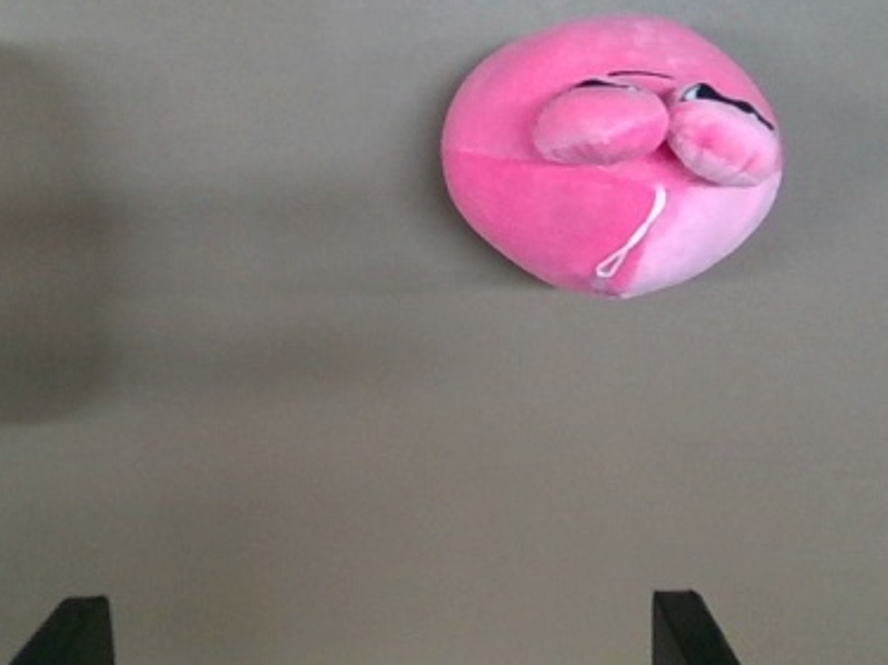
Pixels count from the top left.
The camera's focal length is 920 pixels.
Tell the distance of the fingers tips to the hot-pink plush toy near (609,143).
27.3 cm
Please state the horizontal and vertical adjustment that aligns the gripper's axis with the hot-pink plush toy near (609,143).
right by 8.5 cm, up by 8.9 cm
